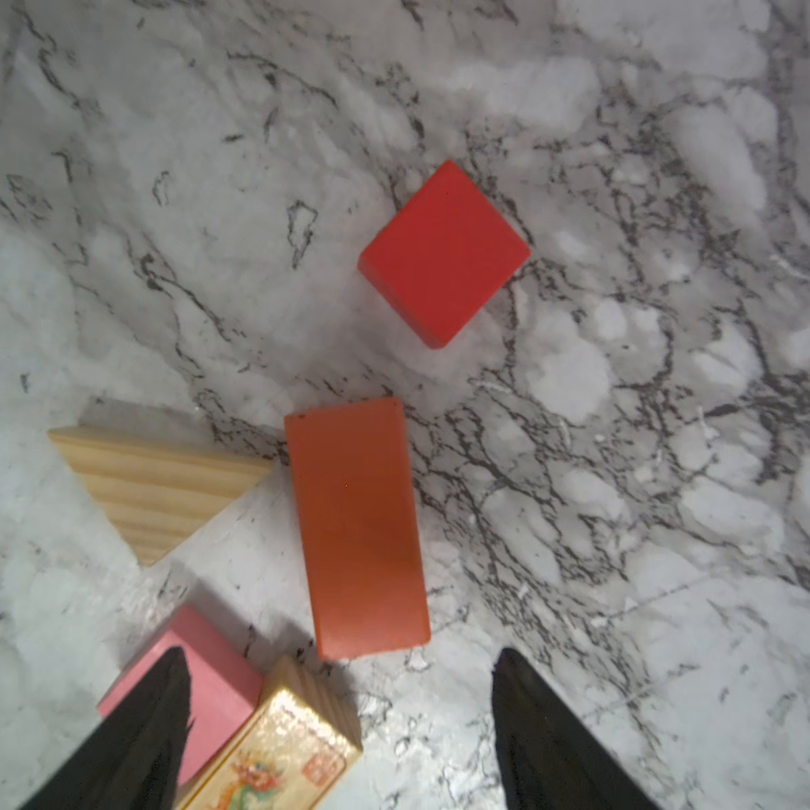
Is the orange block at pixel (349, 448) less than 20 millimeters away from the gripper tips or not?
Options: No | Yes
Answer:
No
